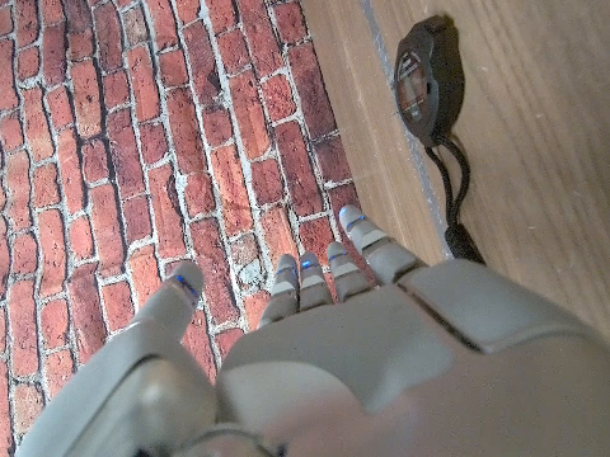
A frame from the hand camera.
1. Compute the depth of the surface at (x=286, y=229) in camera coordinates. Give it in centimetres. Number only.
53.0
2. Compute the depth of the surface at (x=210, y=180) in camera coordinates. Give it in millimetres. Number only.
555
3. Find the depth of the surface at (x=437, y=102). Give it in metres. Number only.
0.185
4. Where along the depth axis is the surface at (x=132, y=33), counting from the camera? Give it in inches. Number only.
24.6
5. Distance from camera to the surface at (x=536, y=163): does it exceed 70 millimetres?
yes
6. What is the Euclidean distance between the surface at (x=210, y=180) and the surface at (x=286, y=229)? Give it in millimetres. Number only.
181
